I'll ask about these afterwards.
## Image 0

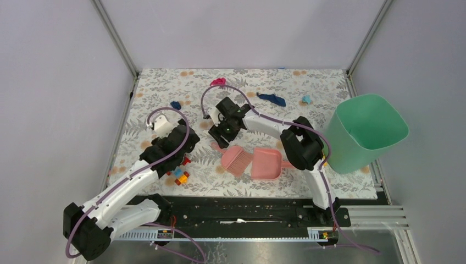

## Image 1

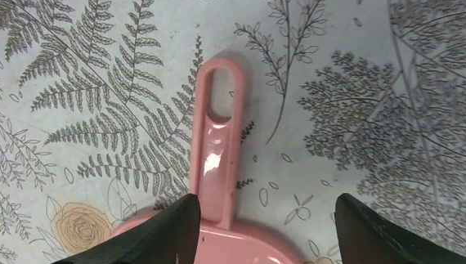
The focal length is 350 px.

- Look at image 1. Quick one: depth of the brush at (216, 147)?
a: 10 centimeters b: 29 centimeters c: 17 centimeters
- c: 17 centimeters
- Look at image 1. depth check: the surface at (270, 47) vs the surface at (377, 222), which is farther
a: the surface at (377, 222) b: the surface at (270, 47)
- b: the surface at (270, 47)
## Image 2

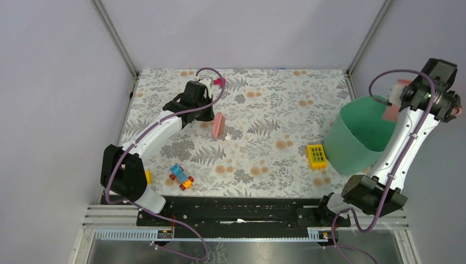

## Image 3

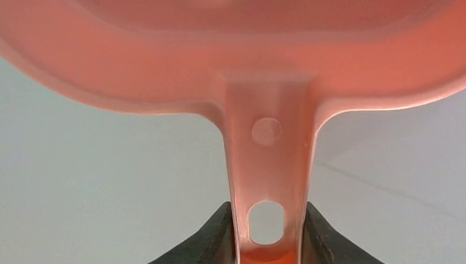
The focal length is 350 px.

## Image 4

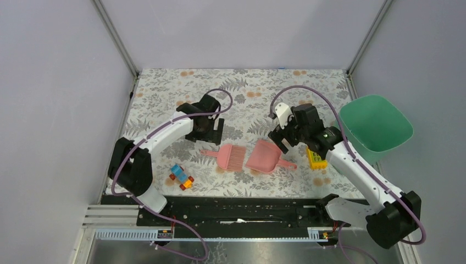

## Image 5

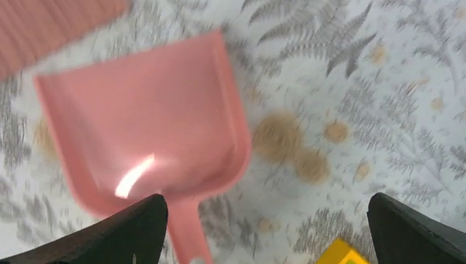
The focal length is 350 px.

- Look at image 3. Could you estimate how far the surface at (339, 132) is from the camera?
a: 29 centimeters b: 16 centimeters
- b: 16 centimeters
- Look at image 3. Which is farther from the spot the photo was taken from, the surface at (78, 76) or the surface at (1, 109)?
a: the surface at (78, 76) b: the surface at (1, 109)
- b: the surface at (1, 109)
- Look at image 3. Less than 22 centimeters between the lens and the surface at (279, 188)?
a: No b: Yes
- b: Yes
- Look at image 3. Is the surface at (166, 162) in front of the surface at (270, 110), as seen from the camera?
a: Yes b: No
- b: No
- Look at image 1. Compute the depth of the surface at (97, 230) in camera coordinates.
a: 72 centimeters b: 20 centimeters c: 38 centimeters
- b: 20 centimeters
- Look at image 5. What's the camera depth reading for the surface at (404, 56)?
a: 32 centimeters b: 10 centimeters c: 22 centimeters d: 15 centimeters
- a: 32 centimeters
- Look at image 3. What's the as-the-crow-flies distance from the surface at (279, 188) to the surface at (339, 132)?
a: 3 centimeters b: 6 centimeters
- b: 6 centimeters
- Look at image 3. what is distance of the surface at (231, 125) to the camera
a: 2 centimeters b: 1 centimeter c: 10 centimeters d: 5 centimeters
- c: 10 centimeters
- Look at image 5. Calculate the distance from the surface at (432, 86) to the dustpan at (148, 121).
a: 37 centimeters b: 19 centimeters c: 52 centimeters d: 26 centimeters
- d: 26 centimeters
